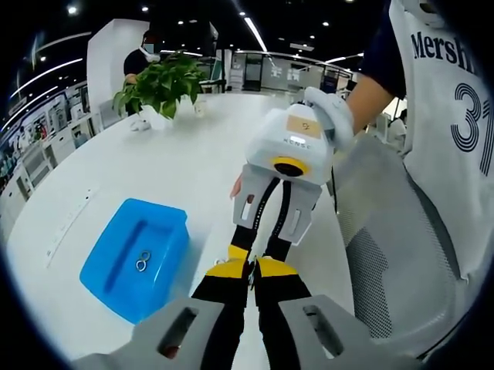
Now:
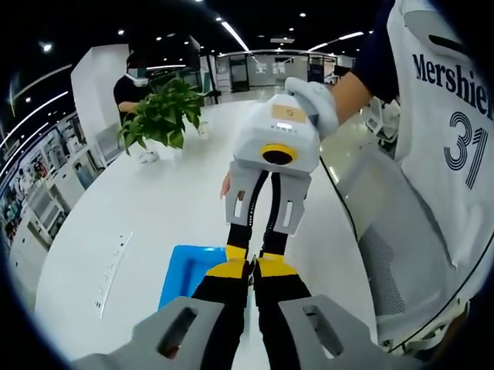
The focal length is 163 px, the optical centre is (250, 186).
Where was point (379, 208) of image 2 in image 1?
[375, 206]
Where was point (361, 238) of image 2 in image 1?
[351, 241]
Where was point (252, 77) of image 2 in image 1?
[265, 79]
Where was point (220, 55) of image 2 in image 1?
[238, 50]
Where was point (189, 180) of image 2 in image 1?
[171, 149]
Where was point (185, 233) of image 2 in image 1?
[148, 195]
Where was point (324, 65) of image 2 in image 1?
[338, 80]
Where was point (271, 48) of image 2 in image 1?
[289, 53]
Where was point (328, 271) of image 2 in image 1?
[303, 269]
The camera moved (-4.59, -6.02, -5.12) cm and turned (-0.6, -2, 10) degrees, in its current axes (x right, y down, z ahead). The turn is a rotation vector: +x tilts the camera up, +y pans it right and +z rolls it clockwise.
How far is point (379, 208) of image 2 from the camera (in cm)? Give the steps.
Same point in image 1: (375, 206)
Lens distortion: too large to triangulate
Depth by eye ~ 29.7 cm
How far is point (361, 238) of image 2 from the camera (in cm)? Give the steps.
Same point in image 1: (351, 241)
Lens distortion: too large to triangulate
Depth by eye ~ 31.7 cm
